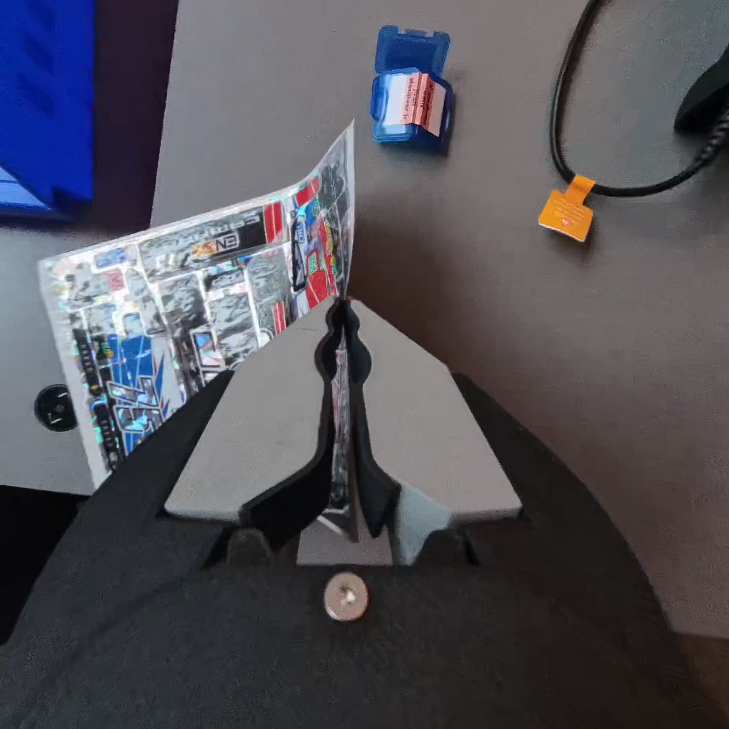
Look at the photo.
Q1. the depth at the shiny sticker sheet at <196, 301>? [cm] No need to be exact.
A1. around 20cm

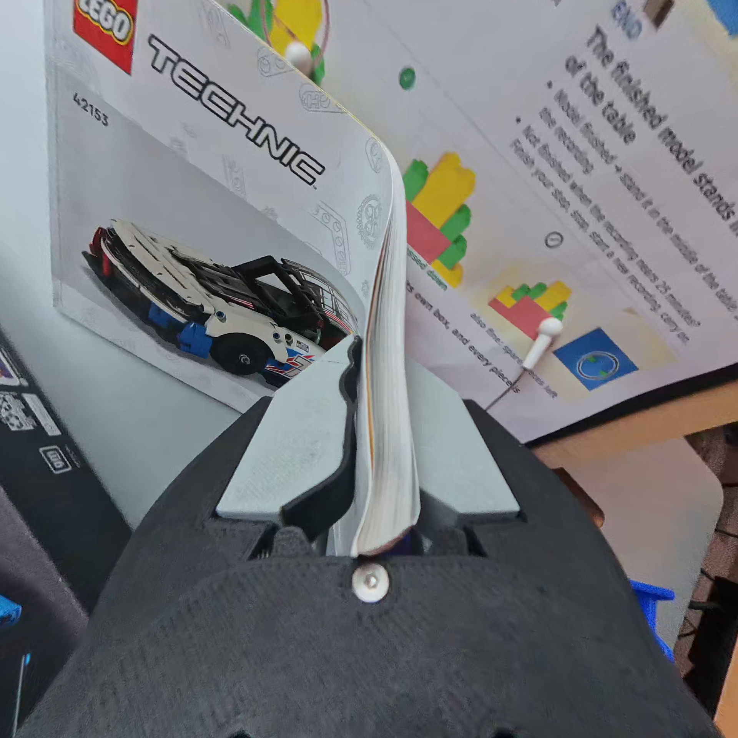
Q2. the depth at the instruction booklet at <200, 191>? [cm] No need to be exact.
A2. around 14cm

